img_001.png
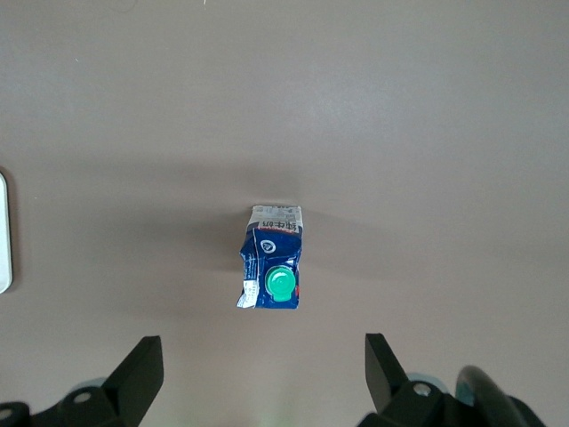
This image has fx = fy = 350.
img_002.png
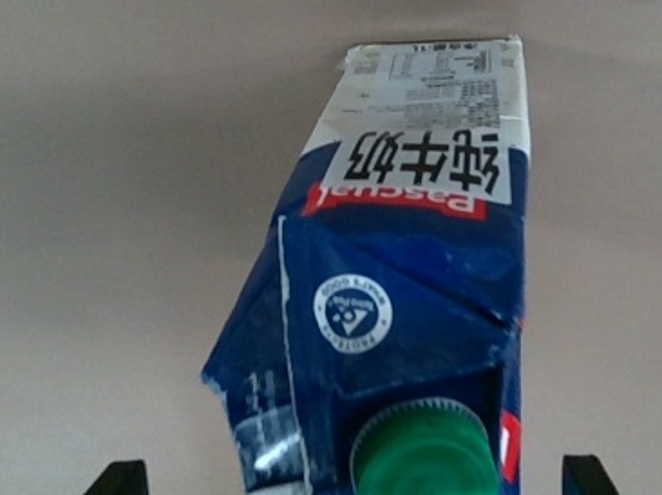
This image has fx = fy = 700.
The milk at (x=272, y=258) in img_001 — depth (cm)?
36.2
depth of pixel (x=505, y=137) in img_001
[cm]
52.0
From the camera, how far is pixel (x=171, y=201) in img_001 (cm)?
54.4
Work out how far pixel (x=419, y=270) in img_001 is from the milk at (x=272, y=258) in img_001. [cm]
31.8
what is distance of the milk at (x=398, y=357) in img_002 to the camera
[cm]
14.5
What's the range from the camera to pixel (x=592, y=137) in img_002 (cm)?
30.2
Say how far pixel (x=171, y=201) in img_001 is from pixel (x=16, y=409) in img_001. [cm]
46.6
